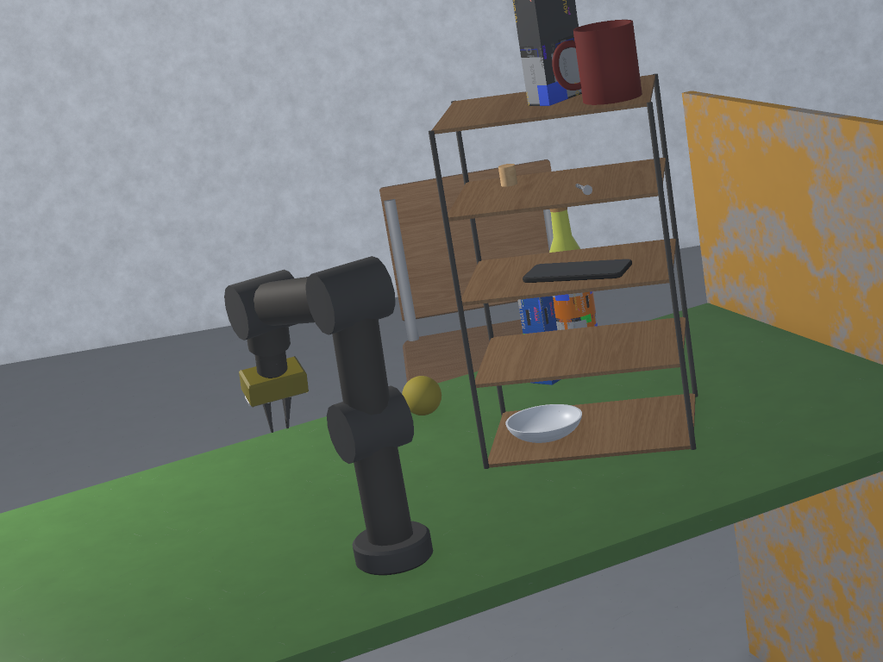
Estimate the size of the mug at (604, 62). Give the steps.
Real span ≈ 12.3 cm
Edge pixels: (553, 69), (637, 58)
Span in the image = √((637 − 553)² + (69 − 58)²) = 85 px
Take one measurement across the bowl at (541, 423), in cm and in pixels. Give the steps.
Real span ≈ 11.5 cm
Edge pixels: (508, 429), (580, 417)
Span in the image = √((580 − 508)² + (429 − 417)²) = 73 px
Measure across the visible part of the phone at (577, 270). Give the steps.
Real span ≈ 15.9 cm
Edge pixels: (526, 273), (628, 268)
Span in the image = √((628 − 526)² + (273 − 268)²) = 102 px
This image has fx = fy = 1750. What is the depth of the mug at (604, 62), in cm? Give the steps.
Depth = focal length × real span ÷ span in the image = 1750 × 12.3 ÷ 85 = 253.2 cm
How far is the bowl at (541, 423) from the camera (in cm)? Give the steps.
Depth = focal length × real span ÷ span in the image = 1750 × 11.5 ÷ 73 = 275.7 cm
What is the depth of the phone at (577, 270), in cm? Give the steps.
Depth = focal length × real span ÷ span in the image = 1750 × 15.9 ÷ 102 = 272.8 cm
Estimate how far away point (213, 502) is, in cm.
272.6
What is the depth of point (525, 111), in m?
2.551
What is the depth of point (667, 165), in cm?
271.5
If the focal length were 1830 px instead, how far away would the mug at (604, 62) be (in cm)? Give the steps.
Depth = focal length × real span ÷ span in the image = 1830 × 12.3 ÷ 85 = 264.8 cm
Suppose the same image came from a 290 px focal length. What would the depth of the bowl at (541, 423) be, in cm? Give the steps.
Depth = focal length × real span ÷ span in the image = 290 × 11.5 ÷ 73 = 45.7 cm
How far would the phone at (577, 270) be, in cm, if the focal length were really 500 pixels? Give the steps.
Depth = focal length × real span ÷ span in the image = 500 × 15.9 ÷ 102 = 77.9 cm
